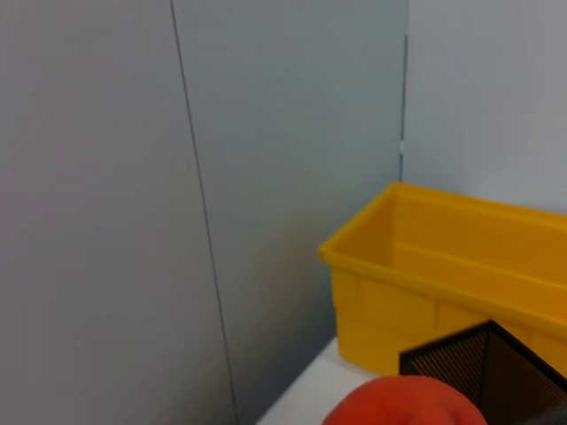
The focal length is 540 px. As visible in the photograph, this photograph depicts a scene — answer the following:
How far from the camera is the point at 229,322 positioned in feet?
1.526

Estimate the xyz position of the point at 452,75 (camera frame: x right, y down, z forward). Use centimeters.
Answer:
(21.4, -17.0, 66.5)

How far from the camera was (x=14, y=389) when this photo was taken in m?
0.302

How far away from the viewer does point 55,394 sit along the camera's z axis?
0.327 m

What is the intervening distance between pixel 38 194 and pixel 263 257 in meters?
0.235

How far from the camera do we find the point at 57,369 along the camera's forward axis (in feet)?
1.062

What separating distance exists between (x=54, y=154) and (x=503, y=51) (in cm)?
52.8

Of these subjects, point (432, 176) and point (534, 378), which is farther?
point (432, 176)

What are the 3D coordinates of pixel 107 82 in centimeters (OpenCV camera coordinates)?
(-9.7, -7.5, 31.1)

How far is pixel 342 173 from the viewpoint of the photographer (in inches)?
23.35

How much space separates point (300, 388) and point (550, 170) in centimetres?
42.9

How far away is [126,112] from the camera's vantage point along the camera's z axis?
0.326 meters

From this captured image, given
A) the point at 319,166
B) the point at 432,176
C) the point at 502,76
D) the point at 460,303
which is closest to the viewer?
the point at 460,303

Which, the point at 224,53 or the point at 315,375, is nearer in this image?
the point at 224,53

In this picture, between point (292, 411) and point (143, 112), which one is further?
point (292, 411)

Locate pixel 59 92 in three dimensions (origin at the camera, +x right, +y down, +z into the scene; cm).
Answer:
(-11.5, -6.4, 28.7)

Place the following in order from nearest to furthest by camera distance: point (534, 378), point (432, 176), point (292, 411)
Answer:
point (534, 378)
point (292, 411)
point (432, 176)

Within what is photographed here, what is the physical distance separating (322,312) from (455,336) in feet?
0.925

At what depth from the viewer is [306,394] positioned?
44.2cm

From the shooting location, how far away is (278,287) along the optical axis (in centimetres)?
52.3

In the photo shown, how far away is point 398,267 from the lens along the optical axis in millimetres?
523

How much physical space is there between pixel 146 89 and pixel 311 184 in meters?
0.237

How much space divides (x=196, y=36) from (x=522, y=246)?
310mm
